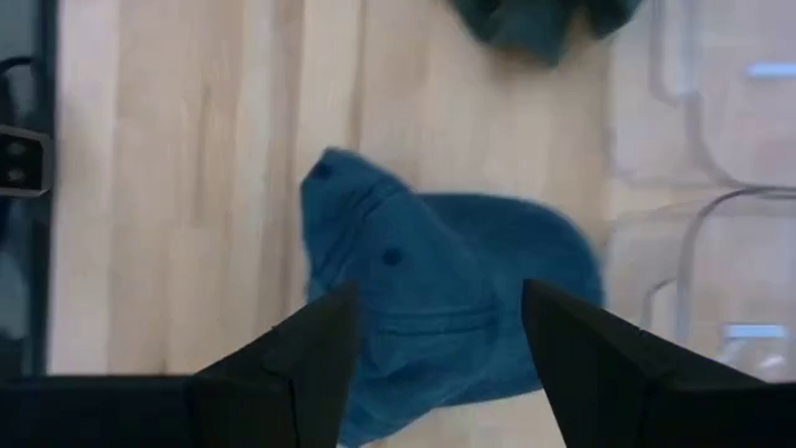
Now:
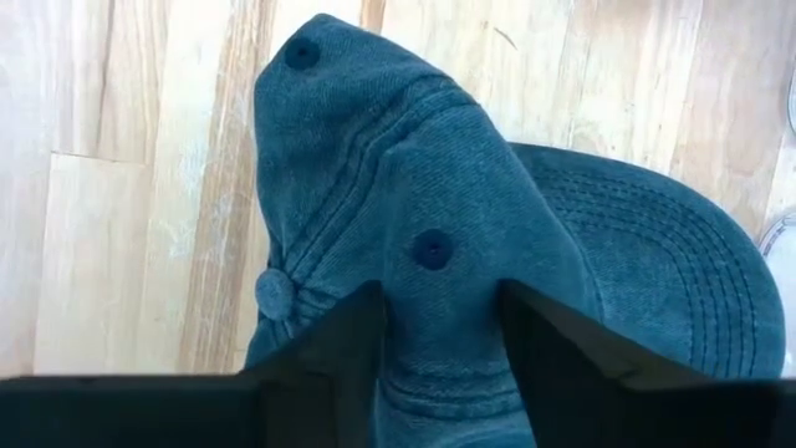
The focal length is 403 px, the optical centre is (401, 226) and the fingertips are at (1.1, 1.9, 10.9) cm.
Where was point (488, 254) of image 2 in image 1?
[419, 261]
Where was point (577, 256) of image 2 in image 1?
[468, 255]
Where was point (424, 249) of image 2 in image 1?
[388, 257]
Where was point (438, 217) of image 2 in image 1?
[394, 246]
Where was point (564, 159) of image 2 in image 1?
[473, 202]
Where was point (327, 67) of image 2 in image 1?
[335, 177]
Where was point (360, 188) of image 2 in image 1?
[355, 233]
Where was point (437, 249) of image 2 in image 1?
[396, 261]
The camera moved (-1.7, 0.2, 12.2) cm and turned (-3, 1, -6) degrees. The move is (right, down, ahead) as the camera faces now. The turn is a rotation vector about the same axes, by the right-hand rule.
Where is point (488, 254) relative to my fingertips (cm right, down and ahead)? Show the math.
In image 1: (419, 261)
Lens distortion: small
Corrected for the turn = (419, 261) rotated by (3, -1, 6) degrees = (409, 241)
Disparity in x = 409 - 488 = -79 px
Pixels from centre = 409 - 401 = 8 px
Depth = (focal length * move right - pixels from centre * move ahead) / disparity = (403 * (-1.7) - 8 * 12.2) / (-79) = (-685.1 - 97.6) / (-79) = -782.7 / (-79) = 9.9 cm
Right of the camera = (x - centre x) * depth / focal length = (488 - 401) * 9.9 / 403 = 2.1 cm
Down from the camera = (y - centre y) * depth / focal length = (254 - 226) * 9.9 / 403 = 0.7 cm
From the fingertips = (right, down, depth) - fingertips = (2.1, 0.7, 9.9) - (1.1, 1.9, 10.9) = (1.0, -1.2, -1.0) cm
Between the fingers? maybe
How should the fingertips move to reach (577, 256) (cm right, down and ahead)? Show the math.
In image 1: (468, 255)
Lens distortion: small
Corrected for the turn = (468, 255) rotated by (3, -1, 6) degrees = (458, 240)
Disparity in x = 458 - 577 = -119 px
Pixels from centre = 458 - 401 = 57 px
Depth = (focal length * move right - pixels from centre * move ahead) / disparity = (403 * (-1.7) - 57 * 12.2) / (-119) = (-685.1 - 695.4) / (-119) = -1380.5 / (-119) = 11.6 cm
Right of the camera = (x - centre x) * depth / focal length = (577 - 401) * 11.6 / 403 = 5.1 cm
Down from the camera = (y - centre y) * depth / focal length = (256 - 226) * 11.6 / 403 = 0.9 cm
From the fingertips = (right, down, depth) - fingertips = (5.1, 0.9, 11.6) - (1.1, 1.9, 10.9) = (4.0, -1.0, 0.7) cm
Between the fingers? maybe
